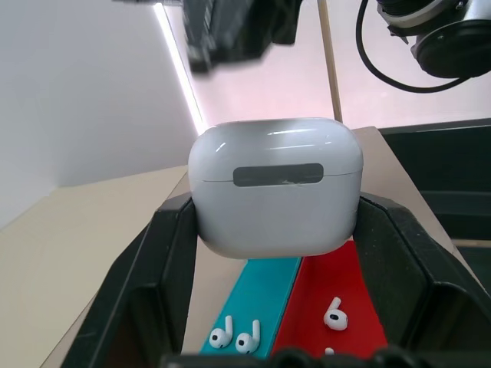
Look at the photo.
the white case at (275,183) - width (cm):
4.9
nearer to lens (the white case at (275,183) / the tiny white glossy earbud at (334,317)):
white case
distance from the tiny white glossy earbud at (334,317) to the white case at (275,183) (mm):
188
